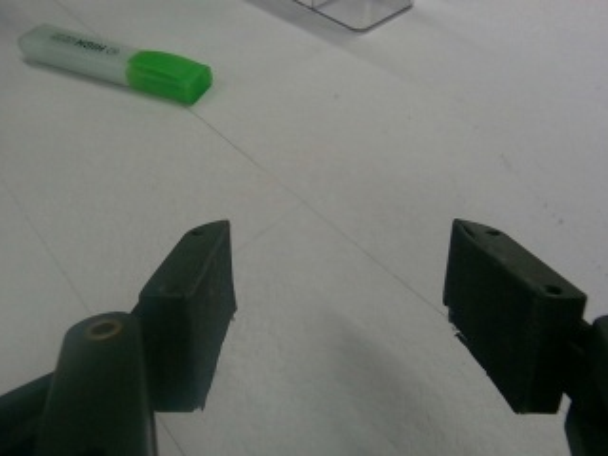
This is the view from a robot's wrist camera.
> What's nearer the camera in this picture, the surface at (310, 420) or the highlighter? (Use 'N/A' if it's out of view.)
the surface at (310, 420)
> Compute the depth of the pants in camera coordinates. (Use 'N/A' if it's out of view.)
N/A
